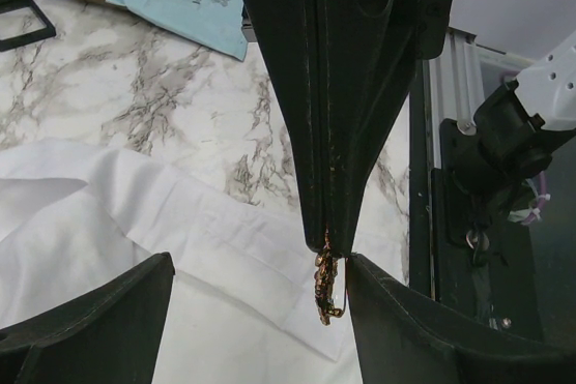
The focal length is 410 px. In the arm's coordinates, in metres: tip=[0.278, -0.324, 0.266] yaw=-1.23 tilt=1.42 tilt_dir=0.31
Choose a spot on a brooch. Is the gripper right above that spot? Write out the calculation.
Brooch: at (326, 289)
Where the gripper would land: (216, 374)
Offset right in the picture ≈ 0.024 m
Offset up in the picture ≈ -0.011 m (measured parallel to the ground, though from here the point appears above the landing spot)
Picture right, in the arm's axes = (cos(yaw), sin(yaw)) = (cos(-1.23), sin(-1.23)) = (0.334, -0.942)
Picture up, in the arm's axes = (-sin(yaw), cos(yaw)) = (0.942, 0.334)
Move = offset right × picture right + offset up × picture up = 0.024 × (0.334, -0.942) + (-0.011) × (0.942, 0.334) = (-0.002, -0.026) m
Target = tip + move = (0.278, -0.324) + (-0.002, -0.026) = (0.276, -0.350) m
Distance to move = √((-0.002)² + (-0.026)²) = 0.026 m
Lined up (within 0.02 m)? 0.026 ≥ 0.02, so no
